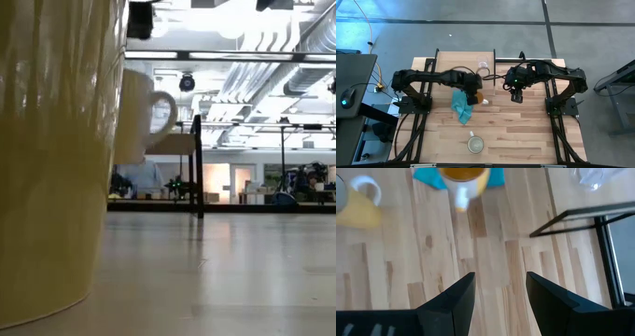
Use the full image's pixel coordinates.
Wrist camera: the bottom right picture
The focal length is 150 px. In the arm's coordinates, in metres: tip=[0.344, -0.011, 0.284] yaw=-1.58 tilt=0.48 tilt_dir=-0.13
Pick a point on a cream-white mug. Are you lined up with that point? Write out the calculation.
Cream-white mug: pixel (359, 205)
Going straight down, the gripper lands at: (485, 271)
Error right in the image ≈ -0.262 m
Error up in the image ≈ 0.135 m
Image right, in the arm's axes = (cos(yaw), sin(yaw)) = (cos(-1.58), sin(-1.58)) = (-0.009, -1.000)
Image up, in the arm's axes = (-sin(yaw), cos(yaw)) = (1.000, -0.009)
Move = error right × image right + error up × image up = -0.262 × (-0.009, -1.000) + 0.135 × (1.000, -0.009) = (0.137, 0.261) m
Target = tip + move = (0.344, -0.011) + (0.137, 0.261) = (0.481, 0.250) m
Length of the move = √(0.137² + 0.261²) = 0.295 m
Lined up (within 0.02 m)? 0.295 ≥ 0.02, so no
